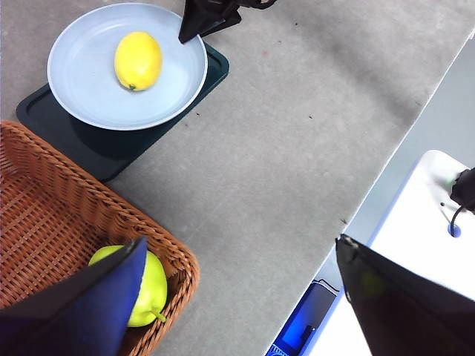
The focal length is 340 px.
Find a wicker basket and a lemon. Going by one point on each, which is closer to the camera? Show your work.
Wicker basket: pixel (44, 215), depth ~ 38.4 cm
Lemon: pixel (139, 60), depth ~ 43.1 cm
Depths: 38.4 < 43.1
Answer: wicker basket
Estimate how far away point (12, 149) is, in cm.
38.0
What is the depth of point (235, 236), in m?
0.411
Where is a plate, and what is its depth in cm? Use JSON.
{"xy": [90, 104], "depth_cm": 44.6}
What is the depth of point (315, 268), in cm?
40.7
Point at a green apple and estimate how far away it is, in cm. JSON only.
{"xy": [156, 285], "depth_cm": 30.8}
